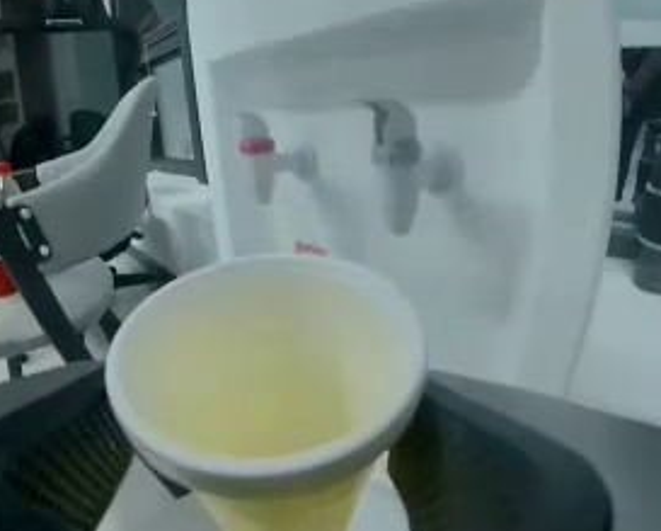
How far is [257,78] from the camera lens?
0.843 ft

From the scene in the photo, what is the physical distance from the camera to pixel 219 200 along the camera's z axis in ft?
1.037

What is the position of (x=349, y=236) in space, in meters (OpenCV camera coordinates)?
(0.015, -0.021, 0.274)

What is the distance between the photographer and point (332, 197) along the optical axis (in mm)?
270

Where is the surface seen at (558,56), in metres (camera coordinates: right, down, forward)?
(0.099, -0.081, 0.130)

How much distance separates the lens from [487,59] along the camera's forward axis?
162mm

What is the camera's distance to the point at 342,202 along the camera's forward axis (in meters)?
0.267

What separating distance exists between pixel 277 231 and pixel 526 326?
21.3 cm

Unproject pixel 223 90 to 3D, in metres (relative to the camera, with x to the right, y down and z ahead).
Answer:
(-0.087, -0.145, 0.272)

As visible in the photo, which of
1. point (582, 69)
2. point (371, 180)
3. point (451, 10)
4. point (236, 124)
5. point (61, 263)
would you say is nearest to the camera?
point (582, 69)

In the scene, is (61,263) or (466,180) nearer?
(466,180)

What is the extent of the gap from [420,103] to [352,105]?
4.9 centimetres

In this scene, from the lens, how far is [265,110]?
0.899ft

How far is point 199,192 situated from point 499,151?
134.2cm

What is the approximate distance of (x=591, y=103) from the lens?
12.9cm

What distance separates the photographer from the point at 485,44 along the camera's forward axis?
15.8cm

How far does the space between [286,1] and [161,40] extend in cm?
166.9

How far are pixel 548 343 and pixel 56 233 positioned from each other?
1.636 ft

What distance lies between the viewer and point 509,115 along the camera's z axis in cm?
16.9

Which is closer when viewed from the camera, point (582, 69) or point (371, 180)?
point (582, 69)

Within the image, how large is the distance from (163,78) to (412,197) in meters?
2.044

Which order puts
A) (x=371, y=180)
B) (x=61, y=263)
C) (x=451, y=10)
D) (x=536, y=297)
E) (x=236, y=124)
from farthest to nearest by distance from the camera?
1. (x=61, y=263)
2. (x=236, y=124)
3. (x=371, y=180)
4. (x=536, y=297)
5. (x=451, y=10)

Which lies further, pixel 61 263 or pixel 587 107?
pixel 61 263
